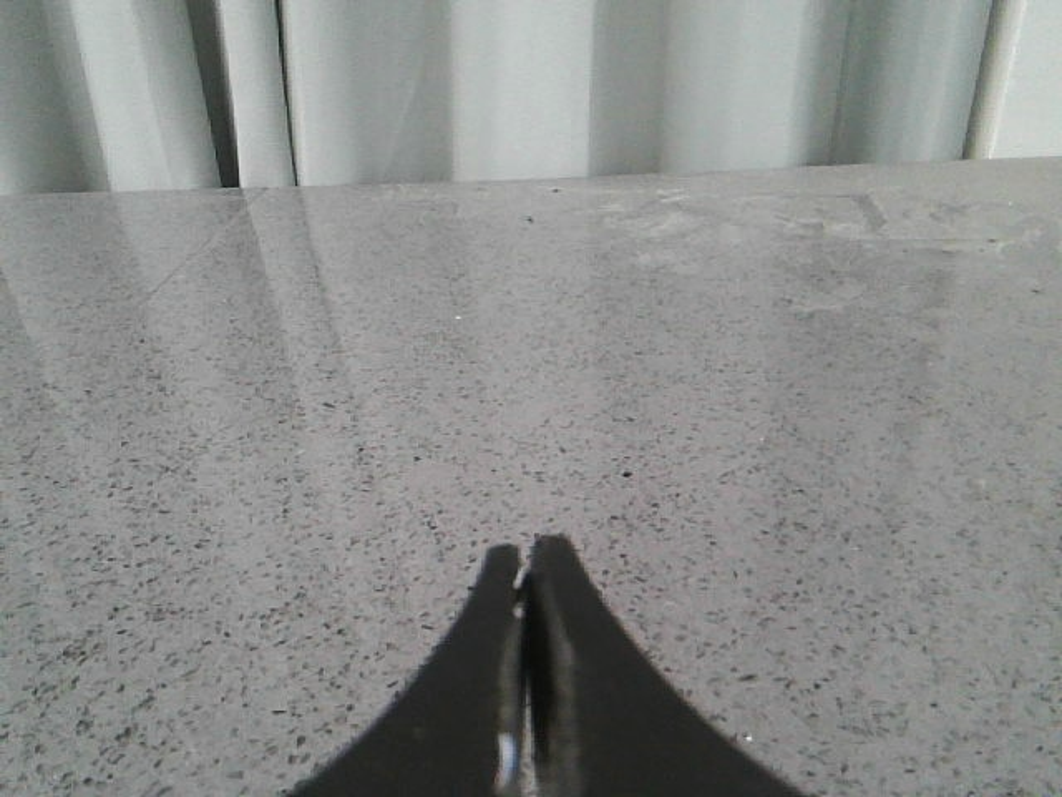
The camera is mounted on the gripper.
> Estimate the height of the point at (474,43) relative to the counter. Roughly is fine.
The point at (474,43) is 4 inches above the counter.
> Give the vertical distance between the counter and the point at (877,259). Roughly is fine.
Relative to the counter, the height of the point at (877,259) is 0 inches.
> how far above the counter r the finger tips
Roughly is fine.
The fingertips are 3 inches off the counter.
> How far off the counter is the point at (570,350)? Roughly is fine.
Relative to the counter, the height of the point at (570,350) is 0 inches.
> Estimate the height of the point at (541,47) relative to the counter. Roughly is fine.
Measured up from the counter, the point at (541,47) is at 4 inches.
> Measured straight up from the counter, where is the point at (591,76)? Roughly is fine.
Measured up from the counter, the point at (591,76) is at 3 inches.
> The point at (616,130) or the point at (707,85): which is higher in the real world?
Of the point at (616,130) and the point at (707,85), the point at (707,85) is higher.
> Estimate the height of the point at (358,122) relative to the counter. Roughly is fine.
Measured up from the counter, the point at (358,122) is at 2 inches.
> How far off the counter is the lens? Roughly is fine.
The lens's height over the counter is 6 inches.
